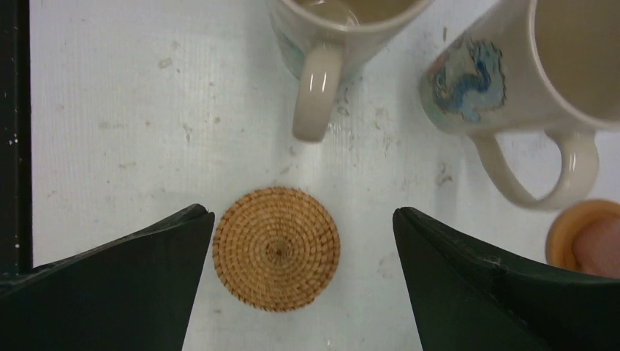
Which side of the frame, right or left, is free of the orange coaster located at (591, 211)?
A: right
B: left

B

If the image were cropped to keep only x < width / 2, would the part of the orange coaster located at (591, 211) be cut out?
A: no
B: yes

B

